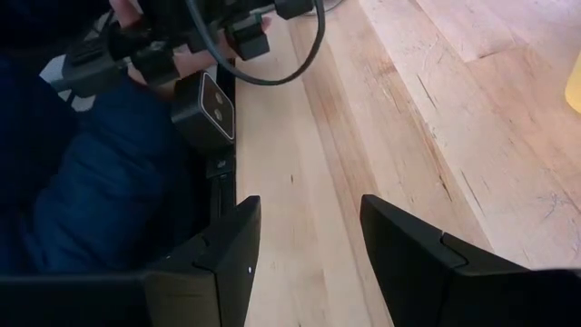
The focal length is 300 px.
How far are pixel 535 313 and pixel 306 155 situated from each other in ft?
0.59

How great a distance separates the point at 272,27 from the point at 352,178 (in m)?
0.22

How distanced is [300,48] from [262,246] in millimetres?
197

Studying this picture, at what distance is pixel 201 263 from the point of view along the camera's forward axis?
0.06 meters

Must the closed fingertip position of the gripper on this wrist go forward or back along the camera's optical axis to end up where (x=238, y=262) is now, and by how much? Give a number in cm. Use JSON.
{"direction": "back", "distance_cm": 3.5}

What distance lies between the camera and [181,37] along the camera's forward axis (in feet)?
0.59

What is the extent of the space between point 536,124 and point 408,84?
85 millimetres

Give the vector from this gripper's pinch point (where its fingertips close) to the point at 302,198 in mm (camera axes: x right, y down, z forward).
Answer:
(-1, 5, 91)

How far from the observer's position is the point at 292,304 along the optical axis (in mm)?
165

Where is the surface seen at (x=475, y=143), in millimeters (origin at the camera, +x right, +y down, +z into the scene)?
(117, -13, 183)

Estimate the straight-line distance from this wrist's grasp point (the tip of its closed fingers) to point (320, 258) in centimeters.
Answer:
7.6

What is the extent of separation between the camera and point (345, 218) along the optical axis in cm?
18.3

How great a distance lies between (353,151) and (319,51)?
123mm

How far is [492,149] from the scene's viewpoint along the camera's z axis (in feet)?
0.58

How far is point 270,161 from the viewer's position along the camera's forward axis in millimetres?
226

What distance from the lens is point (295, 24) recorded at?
0.32 meters

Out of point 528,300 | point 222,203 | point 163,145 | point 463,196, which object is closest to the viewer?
point 528,300

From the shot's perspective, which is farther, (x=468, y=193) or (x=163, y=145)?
(x=163, y=145)

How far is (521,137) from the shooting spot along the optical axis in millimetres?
176

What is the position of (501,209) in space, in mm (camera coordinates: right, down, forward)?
(115, 24, 158)

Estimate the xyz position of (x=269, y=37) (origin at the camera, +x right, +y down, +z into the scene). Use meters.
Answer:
(-0.021, -0.137, 0.320)

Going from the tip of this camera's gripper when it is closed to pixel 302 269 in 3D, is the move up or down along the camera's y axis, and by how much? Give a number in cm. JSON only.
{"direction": "down", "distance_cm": 4.4}

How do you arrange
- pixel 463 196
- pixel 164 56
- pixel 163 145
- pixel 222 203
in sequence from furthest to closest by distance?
pixel 163 145, pixel 222 203, pixel 164 56, pixel 463 196

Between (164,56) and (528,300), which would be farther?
(164,56)

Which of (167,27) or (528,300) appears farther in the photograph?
(167,27)

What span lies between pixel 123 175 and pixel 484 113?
10.38 inches

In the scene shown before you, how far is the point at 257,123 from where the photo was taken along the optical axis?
0.25 m
